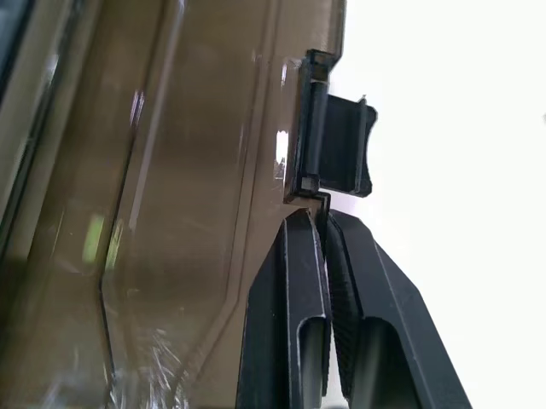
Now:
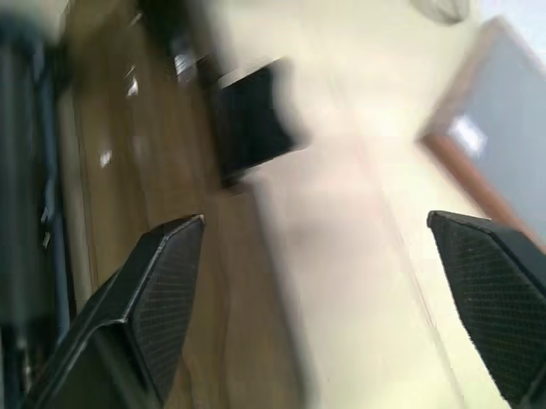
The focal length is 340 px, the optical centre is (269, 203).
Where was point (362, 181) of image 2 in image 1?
[455, 148]
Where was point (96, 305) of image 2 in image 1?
on the gripper
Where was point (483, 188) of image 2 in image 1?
out of view
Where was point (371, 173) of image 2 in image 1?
[468, 143]
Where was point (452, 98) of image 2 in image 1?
out of view
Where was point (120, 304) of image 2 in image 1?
on the gripper
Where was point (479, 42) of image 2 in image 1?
out of view
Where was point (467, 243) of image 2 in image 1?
on the gripper
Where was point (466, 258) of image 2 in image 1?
on the gripper
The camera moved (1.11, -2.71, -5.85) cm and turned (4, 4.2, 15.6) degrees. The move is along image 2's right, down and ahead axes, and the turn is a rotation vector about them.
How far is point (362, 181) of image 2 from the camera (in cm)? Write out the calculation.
In image 1: (455, 148)
Lens distortion: small
Corrected for the turn = (455, 148) rotated by (-4, -4.2, -15.6) degrees = (405, 131)
Disparity in y = 131 − 181 = -50 px
Pixels from centre = 131 − 203 = -72 px
Depth = (focal length × move down − pixels from centre × move ahead) ÷ disparity = (340 × (-2.71) − (-72) × (-5.85)) ÷ (-50) = (-921.4 − 421.2) ÷ (-50) = -1342.6 ÷ (-50) = 26.9 cm
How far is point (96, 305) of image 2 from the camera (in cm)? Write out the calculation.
In image 1: it moves with the camera, so can't triangulate
Depth by eye ≈ 6.0 cm
